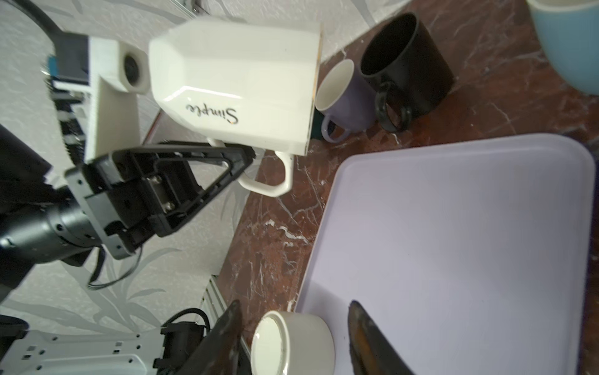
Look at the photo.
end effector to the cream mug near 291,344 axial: 3.2 in
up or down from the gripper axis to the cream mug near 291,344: down
